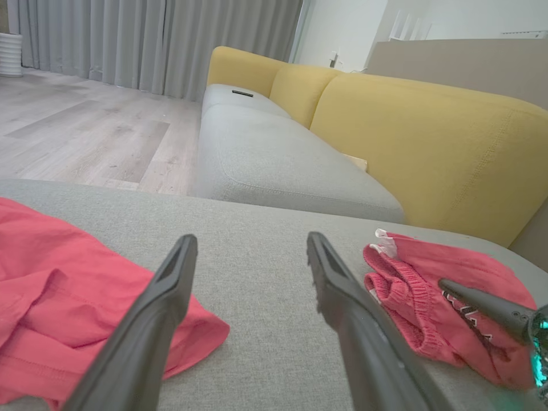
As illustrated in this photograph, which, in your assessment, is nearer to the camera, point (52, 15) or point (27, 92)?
point (27, 92)

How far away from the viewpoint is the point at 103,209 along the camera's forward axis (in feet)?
1.13

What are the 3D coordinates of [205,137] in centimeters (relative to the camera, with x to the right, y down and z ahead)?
(-27.6, -27.6, 112.3)

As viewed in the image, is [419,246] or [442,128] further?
[442,128]

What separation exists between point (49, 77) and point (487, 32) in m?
3.65

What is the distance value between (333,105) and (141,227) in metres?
1.38

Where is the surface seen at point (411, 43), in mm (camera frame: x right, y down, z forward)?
(697, -828, 1489)

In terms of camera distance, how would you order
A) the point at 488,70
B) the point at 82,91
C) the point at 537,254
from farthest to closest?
1. the point at 82,91
2. the point at 488,70
3. the point at 537,254

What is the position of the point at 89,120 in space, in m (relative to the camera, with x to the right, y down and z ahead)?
(-1.257, -0.588, 1.813)

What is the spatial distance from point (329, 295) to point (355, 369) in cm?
2.0

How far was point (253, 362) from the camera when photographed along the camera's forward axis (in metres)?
0.21

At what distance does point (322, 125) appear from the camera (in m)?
1.56

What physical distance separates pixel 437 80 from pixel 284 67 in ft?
5.27

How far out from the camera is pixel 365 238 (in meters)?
0.46

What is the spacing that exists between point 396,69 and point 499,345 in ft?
5.38

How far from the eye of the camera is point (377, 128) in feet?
3.63

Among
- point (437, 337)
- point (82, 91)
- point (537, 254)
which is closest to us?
point (437, 337)

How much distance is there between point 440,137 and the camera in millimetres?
824

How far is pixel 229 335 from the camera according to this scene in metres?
0.23

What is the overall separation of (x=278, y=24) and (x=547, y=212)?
3.42m

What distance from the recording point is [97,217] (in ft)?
1.06

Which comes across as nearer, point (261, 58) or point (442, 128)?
point (442, 128)

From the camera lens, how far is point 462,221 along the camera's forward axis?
2.564ft
